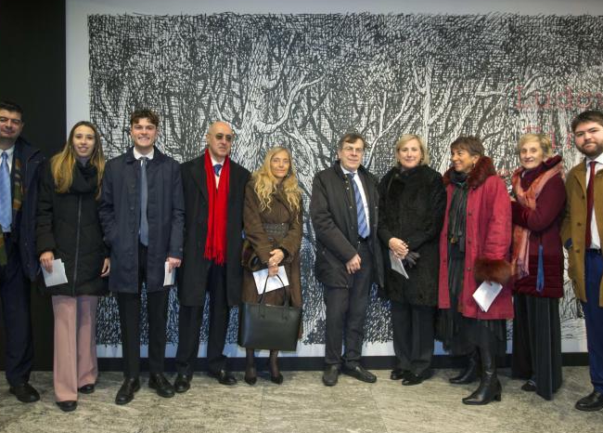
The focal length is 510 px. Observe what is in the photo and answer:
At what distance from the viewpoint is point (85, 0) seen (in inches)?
155

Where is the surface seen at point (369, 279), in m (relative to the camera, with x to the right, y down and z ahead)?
(0.50, 0.46, 3.76)

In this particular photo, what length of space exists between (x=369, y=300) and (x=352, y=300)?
1.13 ft

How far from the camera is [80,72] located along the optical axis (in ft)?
12.9

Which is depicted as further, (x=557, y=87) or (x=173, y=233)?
(x=557, y=87)

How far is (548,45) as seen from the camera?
409 cm

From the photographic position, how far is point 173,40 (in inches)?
156

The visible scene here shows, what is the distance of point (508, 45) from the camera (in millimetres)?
4089

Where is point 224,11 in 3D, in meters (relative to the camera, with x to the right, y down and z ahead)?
(-0.61, -1.61, 3.99)

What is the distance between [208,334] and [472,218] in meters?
2.08

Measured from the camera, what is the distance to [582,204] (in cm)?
316

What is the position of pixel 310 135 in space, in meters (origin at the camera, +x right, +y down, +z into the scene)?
(0.07, -0.65, 4.06)

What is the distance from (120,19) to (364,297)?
283 cm

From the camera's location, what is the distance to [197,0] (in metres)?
3.98

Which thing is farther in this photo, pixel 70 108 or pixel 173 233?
pixel 70 108

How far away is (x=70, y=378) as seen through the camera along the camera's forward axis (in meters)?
3.21

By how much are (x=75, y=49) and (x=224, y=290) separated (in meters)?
2.21

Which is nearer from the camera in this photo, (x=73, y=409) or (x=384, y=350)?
(x=73, y=409)

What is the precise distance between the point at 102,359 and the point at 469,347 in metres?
2.77

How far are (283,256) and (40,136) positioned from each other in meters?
2.12

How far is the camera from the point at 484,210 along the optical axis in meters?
3.33
